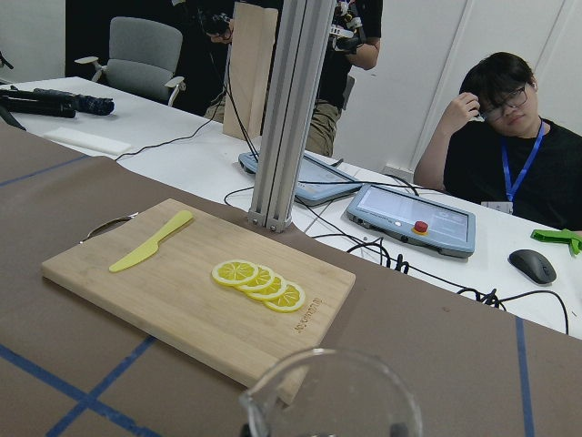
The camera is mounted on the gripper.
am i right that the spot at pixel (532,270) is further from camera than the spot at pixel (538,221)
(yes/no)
no
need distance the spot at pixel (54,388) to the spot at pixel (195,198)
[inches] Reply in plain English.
Roughly 15.9 inches in a straight line.
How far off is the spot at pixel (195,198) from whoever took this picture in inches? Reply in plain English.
Maybe 28.9 inches.
